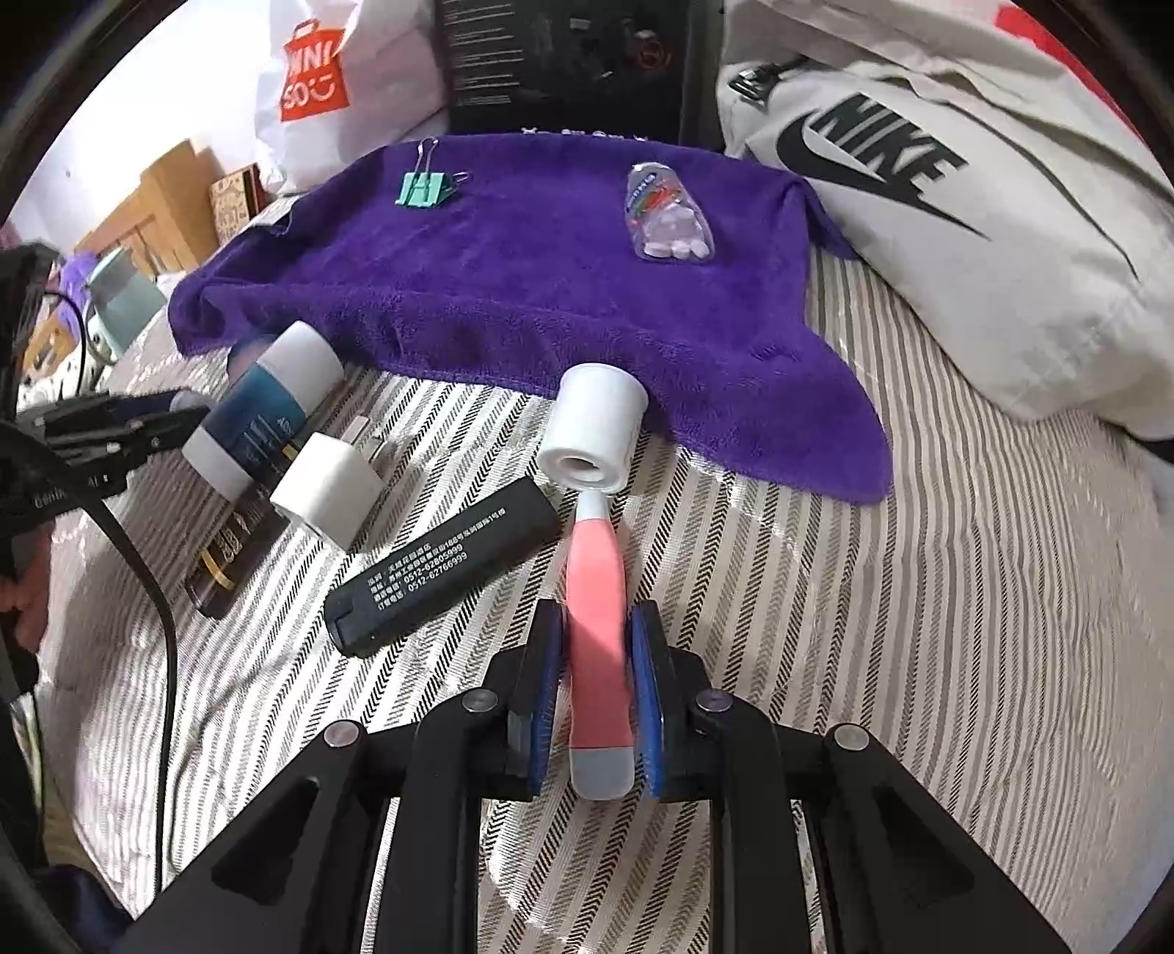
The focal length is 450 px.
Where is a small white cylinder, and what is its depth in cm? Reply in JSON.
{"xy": [595, 430], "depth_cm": 12.1}
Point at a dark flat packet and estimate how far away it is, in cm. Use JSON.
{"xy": [235, 551], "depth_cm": 12.4}
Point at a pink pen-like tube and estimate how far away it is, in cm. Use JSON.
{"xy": [599, 624], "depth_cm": 11.0}
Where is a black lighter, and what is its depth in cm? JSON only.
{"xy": [441, 577], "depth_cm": 11.9}
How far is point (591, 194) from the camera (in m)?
0.237
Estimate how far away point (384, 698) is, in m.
0.111
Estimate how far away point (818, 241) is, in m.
0.221
